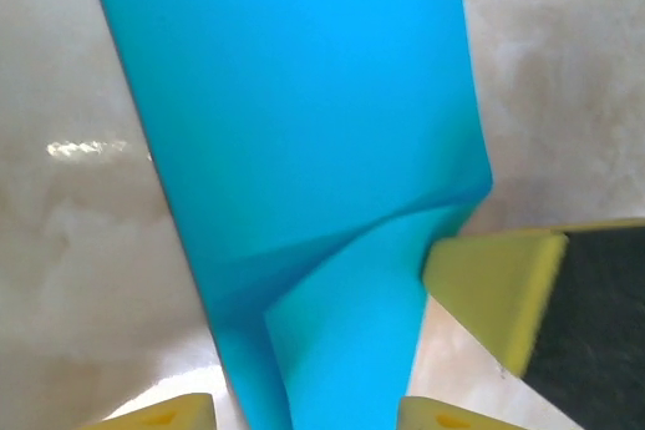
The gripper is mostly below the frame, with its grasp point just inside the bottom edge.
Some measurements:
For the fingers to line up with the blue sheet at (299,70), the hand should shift 0.2 cm to the left.
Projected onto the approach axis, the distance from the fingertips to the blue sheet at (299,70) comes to 4.8 cm.
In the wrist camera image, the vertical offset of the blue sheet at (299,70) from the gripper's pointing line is 5.8 cm up.
